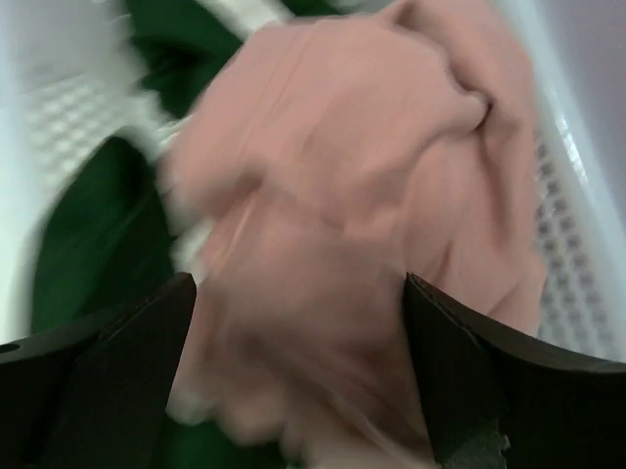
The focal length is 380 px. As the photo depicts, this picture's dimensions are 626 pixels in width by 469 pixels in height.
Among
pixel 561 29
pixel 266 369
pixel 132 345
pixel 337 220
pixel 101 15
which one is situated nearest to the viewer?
pixel 132 345

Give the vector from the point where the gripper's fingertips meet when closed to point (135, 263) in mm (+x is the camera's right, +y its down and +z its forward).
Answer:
(-82, -5, 39)

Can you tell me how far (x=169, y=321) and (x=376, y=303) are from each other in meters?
0.07

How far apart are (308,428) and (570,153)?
0.575ft

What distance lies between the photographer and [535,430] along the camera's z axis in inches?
2.43

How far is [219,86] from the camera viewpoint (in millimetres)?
137

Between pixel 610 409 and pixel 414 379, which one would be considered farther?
pixel 414 379

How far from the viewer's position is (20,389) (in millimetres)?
61

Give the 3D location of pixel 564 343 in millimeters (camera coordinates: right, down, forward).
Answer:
(141, 58, 212)

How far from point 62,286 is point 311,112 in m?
0.13

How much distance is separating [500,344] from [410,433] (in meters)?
0.07

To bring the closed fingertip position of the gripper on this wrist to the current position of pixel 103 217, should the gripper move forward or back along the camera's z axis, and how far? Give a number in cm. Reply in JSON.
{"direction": "forward", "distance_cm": 3.3}

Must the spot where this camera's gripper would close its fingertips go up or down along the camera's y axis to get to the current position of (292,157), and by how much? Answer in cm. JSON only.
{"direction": "up", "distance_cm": 4.3}

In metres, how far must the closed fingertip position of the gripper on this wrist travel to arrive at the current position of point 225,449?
0.10

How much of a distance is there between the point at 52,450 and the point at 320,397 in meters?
0.09

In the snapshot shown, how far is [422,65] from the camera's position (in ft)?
0.43

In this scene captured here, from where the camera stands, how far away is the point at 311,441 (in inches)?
5.84

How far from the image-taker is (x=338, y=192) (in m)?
0.12

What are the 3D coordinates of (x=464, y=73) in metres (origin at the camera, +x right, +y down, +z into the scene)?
(0.056, -0.062, 0.141)

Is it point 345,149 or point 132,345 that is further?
point 345,149

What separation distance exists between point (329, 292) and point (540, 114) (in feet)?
0.48

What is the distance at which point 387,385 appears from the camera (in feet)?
0.44

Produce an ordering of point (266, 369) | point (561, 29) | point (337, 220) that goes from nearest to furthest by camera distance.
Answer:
point (337, 220) → point (266, 369) → point (561, 29)

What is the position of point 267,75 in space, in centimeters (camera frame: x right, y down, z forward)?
(-1.6, -5.7, 13.2)

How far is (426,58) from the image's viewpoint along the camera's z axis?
0.431ft

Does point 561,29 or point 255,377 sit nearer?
point 255,377

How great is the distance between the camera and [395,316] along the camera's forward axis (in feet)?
0.43
